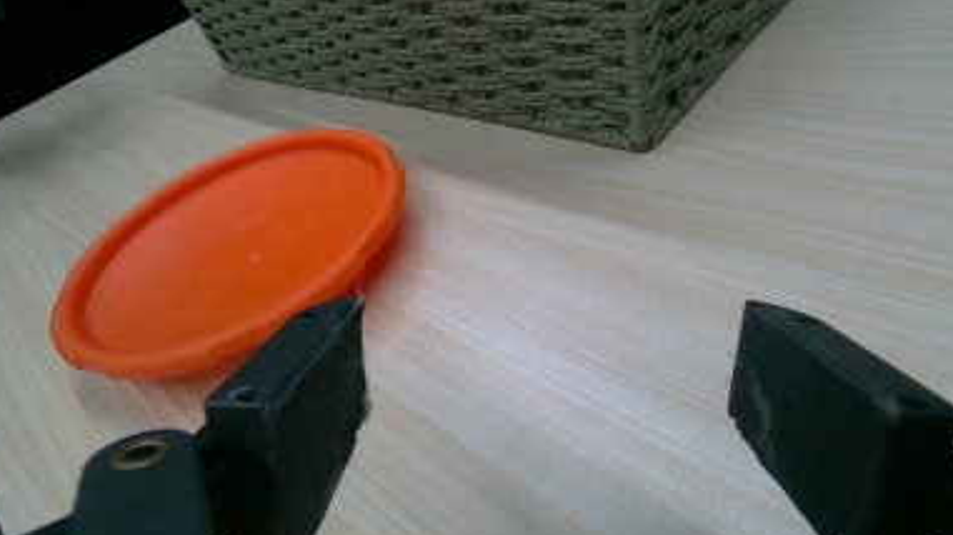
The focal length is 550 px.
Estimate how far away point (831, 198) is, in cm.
18.0
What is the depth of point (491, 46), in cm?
23.9
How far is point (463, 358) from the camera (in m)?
0.176
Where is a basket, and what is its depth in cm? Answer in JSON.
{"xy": [586, 66], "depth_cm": 21.4}
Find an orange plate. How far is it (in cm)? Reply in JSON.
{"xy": [253, 236], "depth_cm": 24.5}
